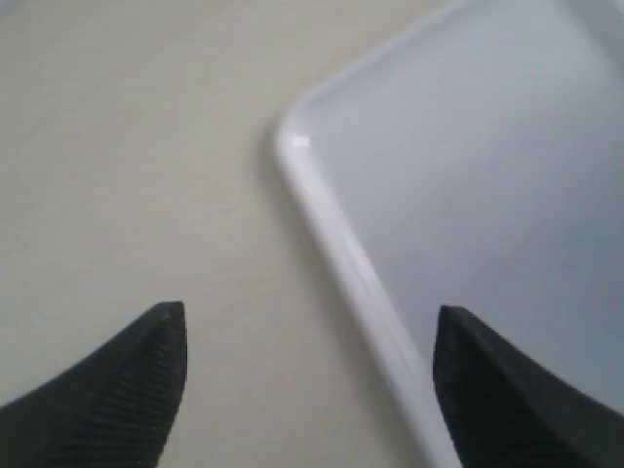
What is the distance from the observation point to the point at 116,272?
0.999ft

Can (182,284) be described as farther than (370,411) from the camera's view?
Yes

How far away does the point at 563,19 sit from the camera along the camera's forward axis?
272 mm

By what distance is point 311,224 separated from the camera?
285 mm

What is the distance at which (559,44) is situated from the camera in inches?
10.64

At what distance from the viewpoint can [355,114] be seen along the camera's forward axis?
0.288 m

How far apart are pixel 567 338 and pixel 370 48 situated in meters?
0.197

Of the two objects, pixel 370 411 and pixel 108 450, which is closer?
pixel 108 450

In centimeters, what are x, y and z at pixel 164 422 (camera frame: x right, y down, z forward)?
(-3.2, 4.6, 10.5)

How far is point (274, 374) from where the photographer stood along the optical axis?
0.906 ft

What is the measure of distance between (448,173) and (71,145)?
247 millimetres

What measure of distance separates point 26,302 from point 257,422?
16.9 cm

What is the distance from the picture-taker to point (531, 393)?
0.261 feet

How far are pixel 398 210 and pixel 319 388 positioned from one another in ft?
0.362

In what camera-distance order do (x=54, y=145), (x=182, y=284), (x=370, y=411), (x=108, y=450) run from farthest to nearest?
1. (x=54, y=145)
2. (x=182, y=284)
3. (x=370, y=411)
4. (x=108, y=450)

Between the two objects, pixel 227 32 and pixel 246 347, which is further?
pixel 227 32

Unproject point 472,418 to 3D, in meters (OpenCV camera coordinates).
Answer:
(0.033, 0.041, 0.097)

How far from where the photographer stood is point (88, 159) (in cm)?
32.4

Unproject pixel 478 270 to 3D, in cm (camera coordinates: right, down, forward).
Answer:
(9.2, 3.2, 26.3)

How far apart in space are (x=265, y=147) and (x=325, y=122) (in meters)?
0.041

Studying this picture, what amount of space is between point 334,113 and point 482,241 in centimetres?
11.2

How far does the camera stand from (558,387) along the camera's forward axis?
8.2 cm

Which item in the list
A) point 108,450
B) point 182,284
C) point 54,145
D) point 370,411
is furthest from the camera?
point 54,145
